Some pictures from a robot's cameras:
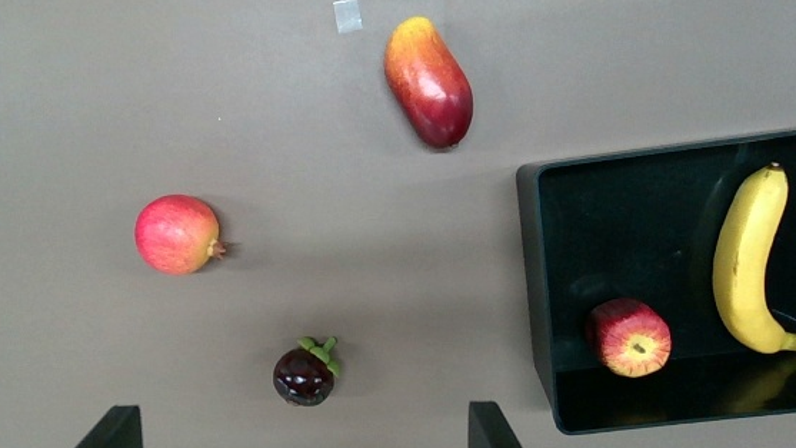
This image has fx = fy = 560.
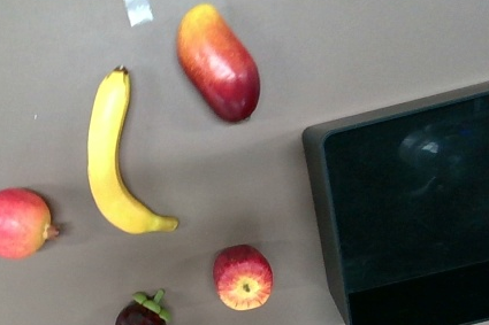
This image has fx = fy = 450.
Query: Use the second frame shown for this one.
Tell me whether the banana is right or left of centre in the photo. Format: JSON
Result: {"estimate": "left"}
